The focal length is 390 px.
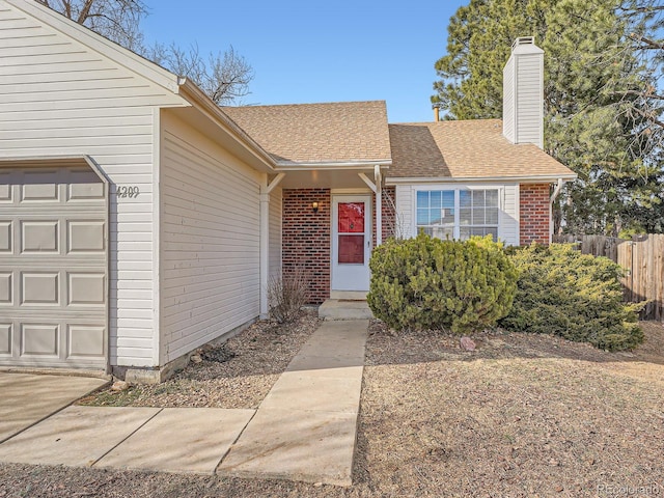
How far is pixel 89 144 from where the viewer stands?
13.8 ft

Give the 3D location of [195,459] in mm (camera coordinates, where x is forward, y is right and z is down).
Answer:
(2730, -949, 1461)

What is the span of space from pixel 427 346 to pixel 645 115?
35.8 ft

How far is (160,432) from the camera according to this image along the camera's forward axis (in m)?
3.13

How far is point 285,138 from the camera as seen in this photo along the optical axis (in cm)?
887

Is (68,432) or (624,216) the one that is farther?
(624,216)

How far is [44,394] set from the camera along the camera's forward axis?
12.5 feet

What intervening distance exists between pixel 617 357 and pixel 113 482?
644 cm

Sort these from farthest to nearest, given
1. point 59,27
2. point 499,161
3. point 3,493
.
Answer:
point 499,161
point 59,27
point 3,493

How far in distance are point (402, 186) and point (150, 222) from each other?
18.8ft

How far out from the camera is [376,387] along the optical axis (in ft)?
13.3

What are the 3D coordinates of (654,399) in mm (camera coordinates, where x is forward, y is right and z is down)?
(3854, 3162, 1482)

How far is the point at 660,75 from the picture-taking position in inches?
468

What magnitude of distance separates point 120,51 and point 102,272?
233 centimetres

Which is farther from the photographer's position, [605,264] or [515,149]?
[515,149]

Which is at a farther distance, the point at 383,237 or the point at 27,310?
the point at 383,237

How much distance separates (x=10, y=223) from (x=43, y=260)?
0.58 meters

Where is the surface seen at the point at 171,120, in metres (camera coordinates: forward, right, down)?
(4.34, -1.77, -1.42)

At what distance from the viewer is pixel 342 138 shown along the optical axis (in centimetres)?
855

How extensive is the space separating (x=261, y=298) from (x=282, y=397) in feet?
12.9

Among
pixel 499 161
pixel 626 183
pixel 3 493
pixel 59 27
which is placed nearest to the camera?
pixel 3 493

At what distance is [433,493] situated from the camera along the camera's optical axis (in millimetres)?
2385

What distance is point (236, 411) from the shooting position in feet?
11.5
